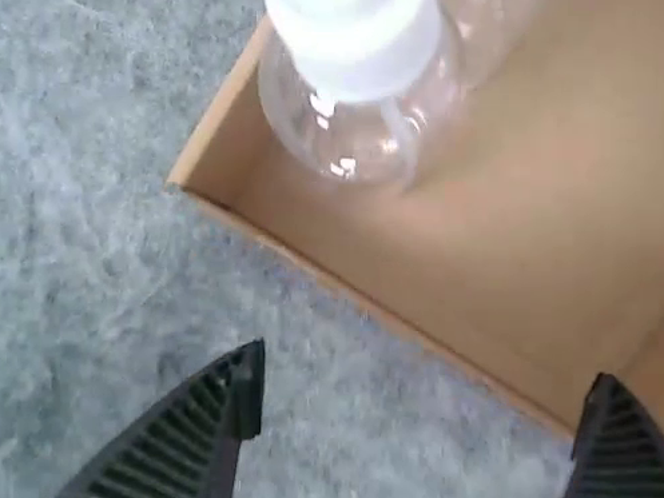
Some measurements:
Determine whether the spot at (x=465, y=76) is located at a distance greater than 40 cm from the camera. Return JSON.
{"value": false}
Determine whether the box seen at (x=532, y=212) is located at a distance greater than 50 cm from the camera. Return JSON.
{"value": false}
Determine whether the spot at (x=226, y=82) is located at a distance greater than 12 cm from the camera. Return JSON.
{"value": true}
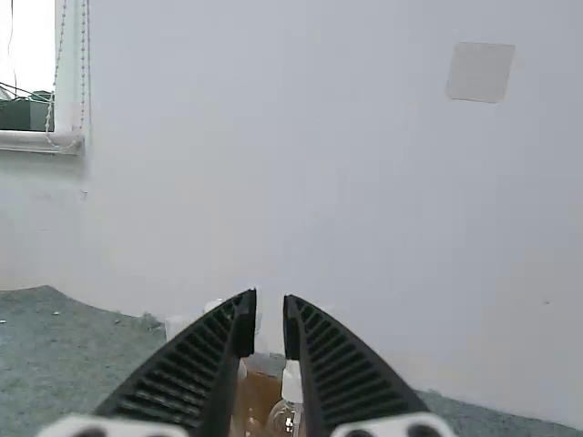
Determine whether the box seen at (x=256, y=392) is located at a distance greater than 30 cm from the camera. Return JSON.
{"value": true}
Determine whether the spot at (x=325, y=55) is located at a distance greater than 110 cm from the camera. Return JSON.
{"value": false}
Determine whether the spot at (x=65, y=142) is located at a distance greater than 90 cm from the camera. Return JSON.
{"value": false}
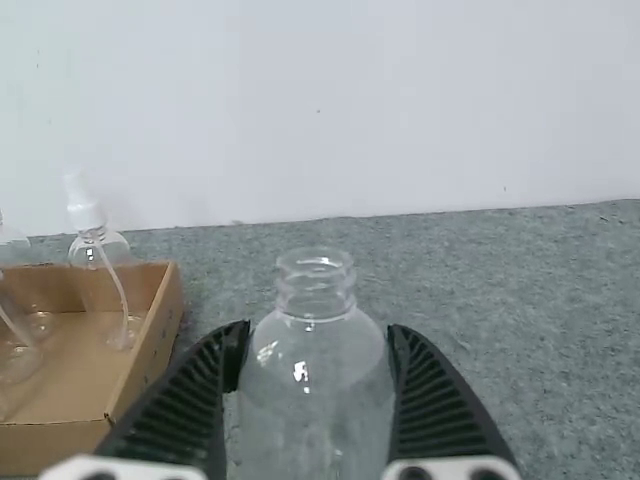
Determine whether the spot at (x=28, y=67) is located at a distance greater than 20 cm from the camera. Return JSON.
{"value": true}
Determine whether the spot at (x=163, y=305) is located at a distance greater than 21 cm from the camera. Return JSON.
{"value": true}
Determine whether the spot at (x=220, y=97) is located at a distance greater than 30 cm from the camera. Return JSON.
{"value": true}
